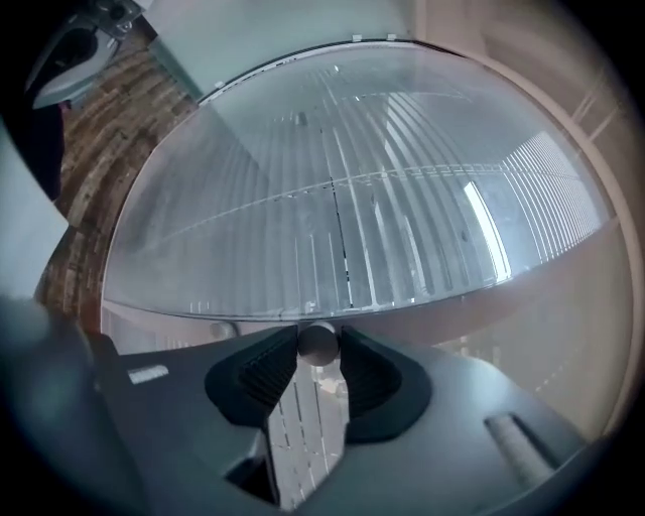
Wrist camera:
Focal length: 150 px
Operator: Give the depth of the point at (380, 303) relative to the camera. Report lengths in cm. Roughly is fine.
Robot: ~12 centimetres
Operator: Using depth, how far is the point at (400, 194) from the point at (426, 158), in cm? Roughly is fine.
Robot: ~9 centimetres
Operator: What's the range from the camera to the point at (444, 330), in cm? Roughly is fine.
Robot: ~9 centimetres
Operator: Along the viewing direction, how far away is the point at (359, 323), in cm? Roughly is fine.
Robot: ~12 centimetres
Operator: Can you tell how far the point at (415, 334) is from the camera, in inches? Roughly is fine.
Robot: ~4 inches
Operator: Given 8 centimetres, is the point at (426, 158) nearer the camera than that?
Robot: no
